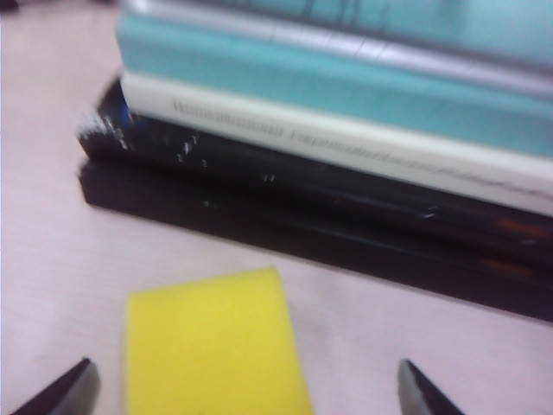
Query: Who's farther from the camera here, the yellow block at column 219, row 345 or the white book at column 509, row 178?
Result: the white book
